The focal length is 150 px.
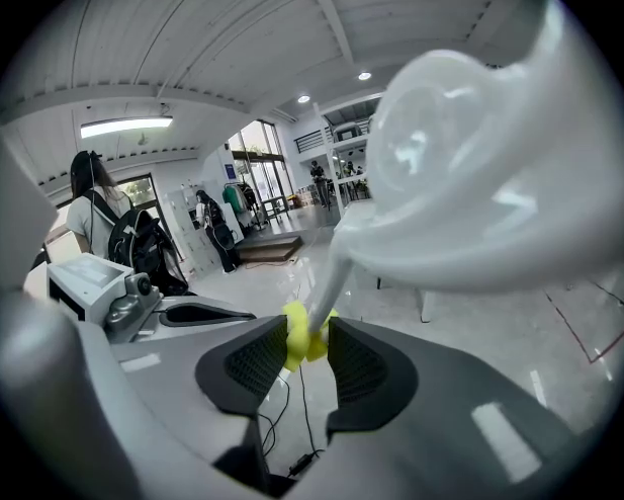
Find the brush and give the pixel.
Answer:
(463, 163)

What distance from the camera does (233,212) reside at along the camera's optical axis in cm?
345.3

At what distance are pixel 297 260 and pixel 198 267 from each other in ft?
7.06

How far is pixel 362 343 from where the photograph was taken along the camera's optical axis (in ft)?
0.22

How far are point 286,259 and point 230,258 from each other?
1135 mm

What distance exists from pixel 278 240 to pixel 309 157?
17.417ft

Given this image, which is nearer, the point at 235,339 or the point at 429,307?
the point at 235,339

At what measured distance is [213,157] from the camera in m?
3.25

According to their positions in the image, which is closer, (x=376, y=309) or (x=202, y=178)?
(x=376, y=309)

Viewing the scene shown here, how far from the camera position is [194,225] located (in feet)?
8.68

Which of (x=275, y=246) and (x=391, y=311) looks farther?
(x=275, y=246)

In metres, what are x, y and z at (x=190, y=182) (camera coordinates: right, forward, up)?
(-2.725, 2.686, 1.495)

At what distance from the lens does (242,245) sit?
3.40 meters

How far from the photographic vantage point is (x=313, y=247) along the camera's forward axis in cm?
280.2

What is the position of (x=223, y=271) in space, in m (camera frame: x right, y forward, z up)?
(-1.774, 2.760, -0.440)

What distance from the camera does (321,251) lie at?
2.56 metres

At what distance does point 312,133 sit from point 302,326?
793.4 centimetres

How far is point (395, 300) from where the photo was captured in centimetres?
118.3
